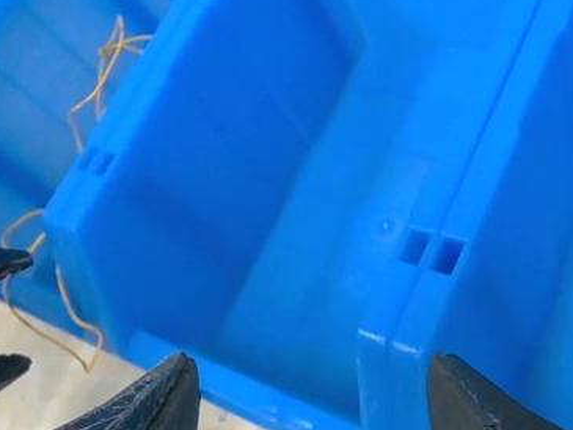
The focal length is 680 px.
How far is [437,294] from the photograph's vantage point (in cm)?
19.0

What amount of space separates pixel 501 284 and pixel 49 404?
0.902 ft

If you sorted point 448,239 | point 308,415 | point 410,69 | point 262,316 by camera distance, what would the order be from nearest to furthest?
1. point 448,239
2. point 308,415
3. point 262,316
4. point 410,69

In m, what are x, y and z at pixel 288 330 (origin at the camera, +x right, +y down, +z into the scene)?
(0.001, 0.057, 0.334)

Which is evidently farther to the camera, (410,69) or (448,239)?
(410,69)

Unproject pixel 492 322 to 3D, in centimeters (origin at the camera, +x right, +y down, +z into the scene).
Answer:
(6.9, 3.6, 22.2)

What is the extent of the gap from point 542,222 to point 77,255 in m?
0.182

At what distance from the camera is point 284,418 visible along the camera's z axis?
256mm

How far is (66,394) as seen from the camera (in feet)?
1.254

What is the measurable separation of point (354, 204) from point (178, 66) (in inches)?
4.48

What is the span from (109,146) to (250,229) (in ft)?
0.308

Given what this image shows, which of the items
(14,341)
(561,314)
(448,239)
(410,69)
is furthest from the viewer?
(14,341)

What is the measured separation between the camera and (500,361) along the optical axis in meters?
0.240

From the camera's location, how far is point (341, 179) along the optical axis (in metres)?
0.365

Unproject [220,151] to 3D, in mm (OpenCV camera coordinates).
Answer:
(-30, -29, 327)

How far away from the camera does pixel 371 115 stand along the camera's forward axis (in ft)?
1.237

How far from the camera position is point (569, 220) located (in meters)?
0.277

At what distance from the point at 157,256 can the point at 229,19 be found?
11.1 cm

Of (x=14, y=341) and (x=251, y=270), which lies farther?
(x=14, y=341)

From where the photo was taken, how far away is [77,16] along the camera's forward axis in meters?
0.427

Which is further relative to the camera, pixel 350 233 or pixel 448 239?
pixel 350 233

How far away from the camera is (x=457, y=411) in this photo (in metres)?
0.112

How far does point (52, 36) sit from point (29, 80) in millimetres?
30
